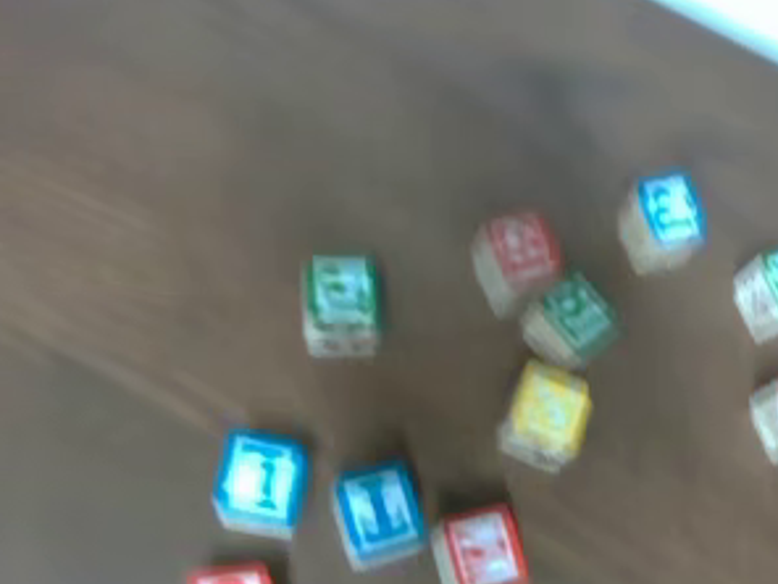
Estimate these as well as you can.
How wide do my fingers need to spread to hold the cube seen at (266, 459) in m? 0.034 m.
